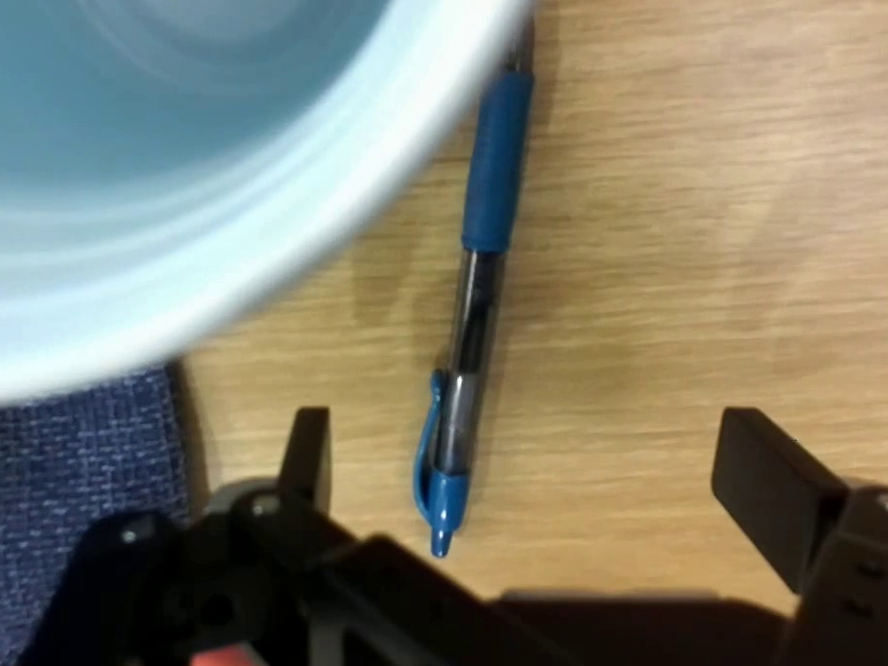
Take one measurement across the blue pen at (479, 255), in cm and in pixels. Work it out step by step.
Physical size: about 12.5 cm
Edges: (430, 543), (516, 43)
Size in the image = sqrt((516 - 430)^2 + (543 - 43)^2) = 507 px
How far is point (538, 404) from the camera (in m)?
0.187
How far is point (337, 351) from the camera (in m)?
0.181
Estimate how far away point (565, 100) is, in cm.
15.7
